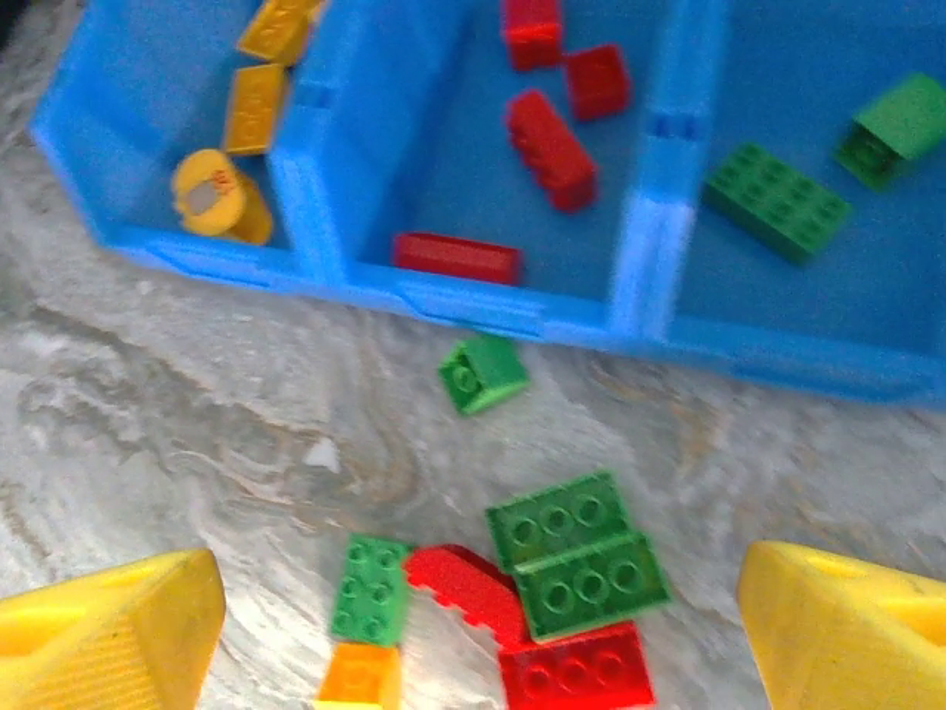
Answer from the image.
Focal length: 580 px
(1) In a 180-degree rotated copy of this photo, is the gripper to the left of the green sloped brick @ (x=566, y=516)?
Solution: no
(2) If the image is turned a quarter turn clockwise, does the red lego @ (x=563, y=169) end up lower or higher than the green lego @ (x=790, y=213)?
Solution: higher
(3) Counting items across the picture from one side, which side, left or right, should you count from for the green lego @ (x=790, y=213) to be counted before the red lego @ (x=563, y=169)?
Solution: right
